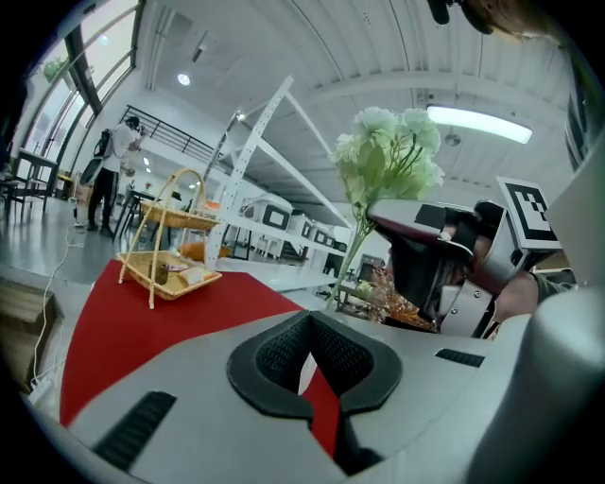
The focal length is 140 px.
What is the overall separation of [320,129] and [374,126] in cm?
245.7

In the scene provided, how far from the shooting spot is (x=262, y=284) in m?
0.617

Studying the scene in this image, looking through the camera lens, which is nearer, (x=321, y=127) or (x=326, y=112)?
(x=326, y=112)

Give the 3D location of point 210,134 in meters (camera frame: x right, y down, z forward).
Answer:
(-3.086, -3.442, 3.465)

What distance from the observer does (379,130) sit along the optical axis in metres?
0.128

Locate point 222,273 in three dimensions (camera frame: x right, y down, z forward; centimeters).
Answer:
(-36.7, 14.4, 57.0)

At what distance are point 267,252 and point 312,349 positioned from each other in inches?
150.24

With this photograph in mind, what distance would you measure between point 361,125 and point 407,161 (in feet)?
0.227

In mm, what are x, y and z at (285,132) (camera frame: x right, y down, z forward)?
(-176, -910, 1025)

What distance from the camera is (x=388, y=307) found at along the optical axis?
0.770 feet

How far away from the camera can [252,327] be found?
0.256 ft

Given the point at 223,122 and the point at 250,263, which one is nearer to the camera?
the point at 250,263

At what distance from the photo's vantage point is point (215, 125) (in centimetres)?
342.7

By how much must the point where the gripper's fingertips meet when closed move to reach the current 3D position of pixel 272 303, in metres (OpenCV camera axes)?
(-0.122, 0.163, 0.351)

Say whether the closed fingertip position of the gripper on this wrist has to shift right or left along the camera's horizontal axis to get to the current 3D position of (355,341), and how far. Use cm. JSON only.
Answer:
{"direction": "right", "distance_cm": 1.8}

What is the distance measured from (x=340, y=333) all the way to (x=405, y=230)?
4.04 inches

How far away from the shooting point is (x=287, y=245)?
434.2 cm

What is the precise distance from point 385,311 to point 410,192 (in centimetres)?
21.8

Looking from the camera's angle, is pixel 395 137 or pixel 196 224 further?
pixel 196 224

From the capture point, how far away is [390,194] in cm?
14.2

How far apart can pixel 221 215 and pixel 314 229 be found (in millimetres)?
1021

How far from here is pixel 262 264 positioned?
1.518m

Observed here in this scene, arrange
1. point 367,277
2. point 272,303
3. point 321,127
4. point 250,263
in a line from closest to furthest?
point 272,303 < point 250,263 < point 321,127 < point 367,277

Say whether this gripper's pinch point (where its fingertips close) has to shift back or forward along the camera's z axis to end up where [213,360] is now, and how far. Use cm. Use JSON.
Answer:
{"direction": "back", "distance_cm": 6.3}

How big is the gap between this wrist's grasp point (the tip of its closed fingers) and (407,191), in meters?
0.155

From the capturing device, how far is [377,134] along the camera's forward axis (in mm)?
131

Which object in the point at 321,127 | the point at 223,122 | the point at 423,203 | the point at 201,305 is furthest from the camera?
the point at 223,122
